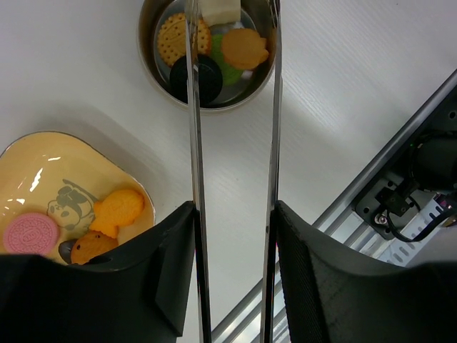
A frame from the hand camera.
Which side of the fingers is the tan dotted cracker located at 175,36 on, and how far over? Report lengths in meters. 0.052 m left.
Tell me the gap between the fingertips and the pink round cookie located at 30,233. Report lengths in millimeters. Roughly 233 mm.
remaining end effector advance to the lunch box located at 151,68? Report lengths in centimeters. Roughly 12.8 cm.
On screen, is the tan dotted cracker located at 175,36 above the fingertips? Yes.
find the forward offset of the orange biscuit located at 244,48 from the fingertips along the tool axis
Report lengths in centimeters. Roughly 15.3 cm.
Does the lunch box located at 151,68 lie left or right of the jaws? Left.
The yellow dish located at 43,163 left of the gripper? Yes.
